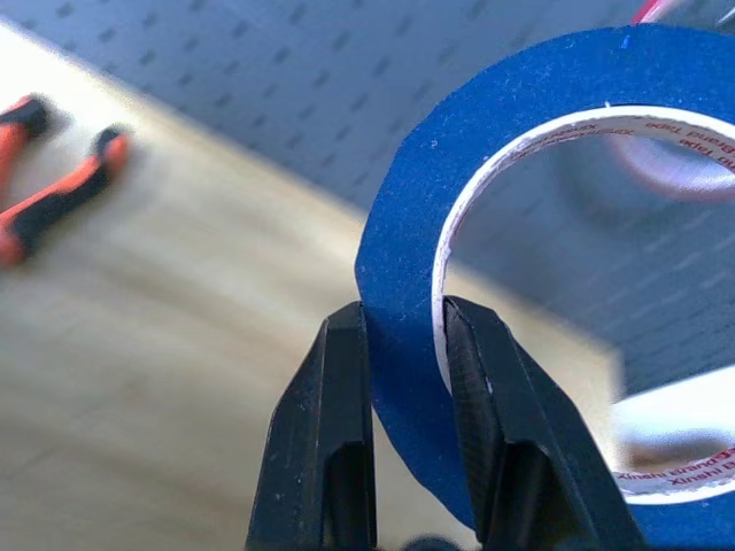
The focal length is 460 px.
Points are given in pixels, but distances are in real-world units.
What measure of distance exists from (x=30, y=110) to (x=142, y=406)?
16.7cm

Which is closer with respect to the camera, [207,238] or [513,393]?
[513,393]

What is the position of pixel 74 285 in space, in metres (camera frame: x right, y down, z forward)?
(-0.135, 0.004, 0.211)

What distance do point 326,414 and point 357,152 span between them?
22.5cm

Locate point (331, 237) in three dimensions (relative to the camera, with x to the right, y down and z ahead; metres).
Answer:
(-0.020, -0.026, 0.293)

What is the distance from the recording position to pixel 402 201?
0.10 meters

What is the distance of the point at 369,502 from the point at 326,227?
0.24 meters

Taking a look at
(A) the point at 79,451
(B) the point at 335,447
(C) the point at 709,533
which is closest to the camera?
(B) the point at 335,447

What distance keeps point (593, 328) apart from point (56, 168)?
35.2cm

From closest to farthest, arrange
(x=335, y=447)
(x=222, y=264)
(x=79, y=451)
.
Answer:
(x=335, y=447) < (x=79, y=451) < (x=222, y=264)

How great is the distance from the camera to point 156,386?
206mm

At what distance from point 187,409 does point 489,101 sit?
0.595 feet

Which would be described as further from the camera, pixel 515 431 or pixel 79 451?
pixel 79 451

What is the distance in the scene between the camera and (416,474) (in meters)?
0.10

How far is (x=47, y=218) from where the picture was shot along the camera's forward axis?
0.21 meters

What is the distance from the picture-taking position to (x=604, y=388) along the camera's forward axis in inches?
12.87

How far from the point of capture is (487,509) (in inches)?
2.69

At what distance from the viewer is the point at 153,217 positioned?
244 millimetres

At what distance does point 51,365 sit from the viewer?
0.19m

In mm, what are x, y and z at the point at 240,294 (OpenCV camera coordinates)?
(-66, 9, 246)

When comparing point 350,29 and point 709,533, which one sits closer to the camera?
point 709,533

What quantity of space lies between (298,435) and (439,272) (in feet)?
0.15

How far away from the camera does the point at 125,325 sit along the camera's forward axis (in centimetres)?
21.3
